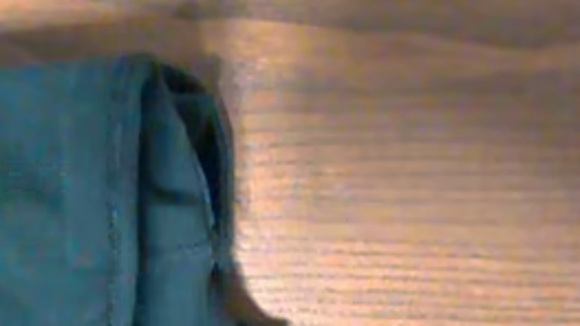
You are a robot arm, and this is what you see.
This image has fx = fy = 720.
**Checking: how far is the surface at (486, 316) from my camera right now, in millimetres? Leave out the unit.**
219

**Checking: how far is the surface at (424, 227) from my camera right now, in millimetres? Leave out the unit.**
220

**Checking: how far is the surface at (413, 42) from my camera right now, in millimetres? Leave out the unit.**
224

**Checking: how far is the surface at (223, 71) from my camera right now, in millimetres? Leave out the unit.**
220

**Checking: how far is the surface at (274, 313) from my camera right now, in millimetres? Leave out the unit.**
215

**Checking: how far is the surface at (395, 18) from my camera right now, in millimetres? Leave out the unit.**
224

